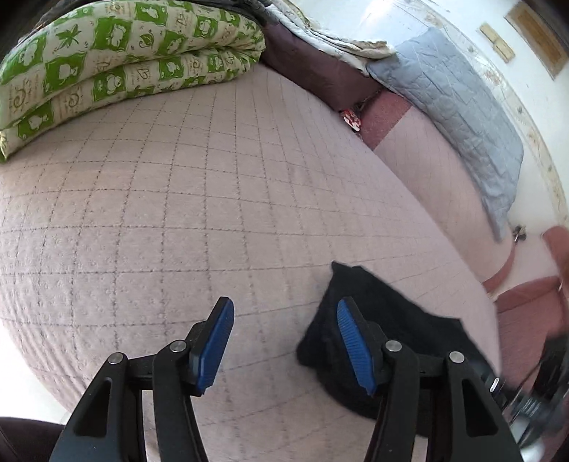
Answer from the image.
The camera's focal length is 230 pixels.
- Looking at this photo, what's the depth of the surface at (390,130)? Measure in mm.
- It's about 529 millimeters away.
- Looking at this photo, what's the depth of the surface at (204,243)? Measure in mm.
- It's about 167 millimeters away.
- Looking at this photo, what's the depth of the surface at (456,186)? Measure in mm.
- It's about 512 millimeters away.
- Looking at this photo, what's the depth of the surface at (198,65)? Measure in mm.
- It's about 258 millimeters away.
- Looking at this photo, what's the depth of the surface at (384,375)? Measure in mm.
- It's about 66 millimeters away.
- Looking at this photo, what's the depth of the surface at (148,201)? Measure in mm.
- It's about 158 millimeters away.
